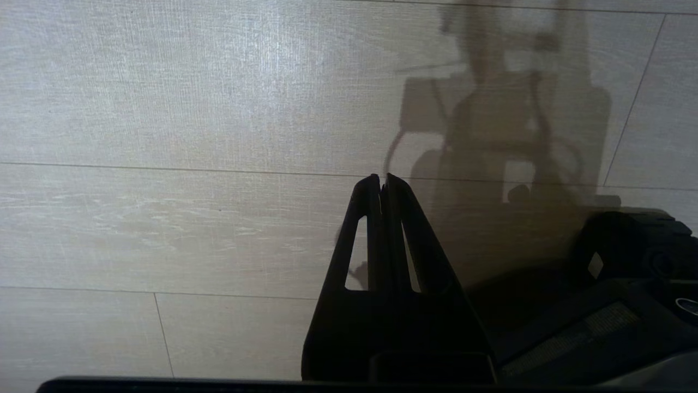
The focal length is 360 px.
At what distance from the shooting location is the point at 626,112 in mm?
407

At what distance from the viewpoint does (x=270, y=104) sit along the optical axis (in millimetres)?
408

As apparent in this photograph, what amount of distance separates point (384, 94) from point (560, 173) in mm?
240

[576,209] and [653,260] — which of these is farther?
[576,209]

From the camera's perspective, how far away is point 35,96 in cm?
41.0

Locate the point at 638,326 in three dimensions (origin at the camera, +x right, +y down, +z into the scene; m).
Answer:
(0.211, 0.094, 0.260)

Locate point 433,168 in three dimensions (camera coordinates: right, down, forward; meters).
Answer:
(0.101, -0.038, 0.438)

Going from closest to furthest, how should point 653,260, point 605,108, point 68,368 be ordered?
point 653,260, point 605,108, point 68,368

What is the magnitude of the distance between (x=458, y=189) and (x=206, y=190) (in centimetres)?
31.7

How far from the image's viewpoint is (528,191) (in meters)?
0.449

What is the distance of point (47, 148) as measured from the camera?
43.4 centimetres

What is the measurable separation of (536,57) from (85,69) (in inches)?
19.63

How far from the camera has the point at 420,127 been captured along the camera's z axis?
418 mm

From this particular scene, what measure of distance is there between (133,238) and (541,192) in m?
0.540

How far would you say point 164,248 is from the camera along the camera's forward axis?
488 millimetres

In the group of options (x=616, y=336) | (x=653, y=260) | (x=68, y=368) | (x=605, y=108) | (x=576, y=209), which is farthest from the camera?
(x=68, y=368)

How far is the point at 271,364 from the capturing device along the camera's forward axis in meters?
0.580

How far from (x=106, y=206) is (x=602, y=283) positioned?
56.4 centimetres

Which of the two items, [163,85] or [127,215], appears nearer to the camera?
[163,85]

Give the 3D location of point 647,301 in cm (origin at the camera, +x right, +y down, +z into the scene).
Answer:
(23.3, 8.0, 27.9)

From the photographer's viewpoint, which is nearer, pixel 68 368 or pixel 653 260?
pixel 653 260

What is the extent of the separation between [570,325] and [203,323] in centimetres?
48.8

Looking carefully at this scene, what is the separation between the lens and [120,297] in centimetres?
52.7
